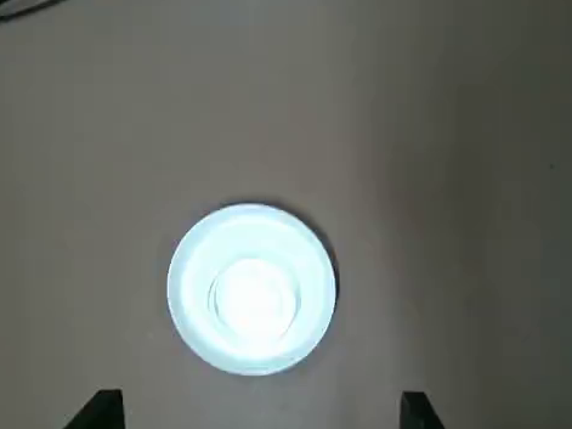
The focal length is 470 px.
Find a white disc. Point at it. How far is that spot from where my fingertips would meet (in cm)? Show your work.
Where the fingertips would meet: pixel (265, 399), depth: about 15.6 cm
White disc: pixel (251, 282), depth: about 52.5 cm
Forward = object depth - fingertip depth = 52.5 - 15.6 = 36.9 cm
Right of the fingertips: about -3.4 cm
Down from the fingertips: about -1.0 cm
Distance = sqrt(forward^2 + right^2 + down^2) = sqrt(36.9^2 + (-3.4)^2 + (-1.0)^2) = 37.1 cm
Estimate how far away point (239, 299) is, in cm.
52.8
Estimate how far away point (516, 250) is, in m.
0.491
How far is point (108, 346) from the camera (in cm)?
55.2
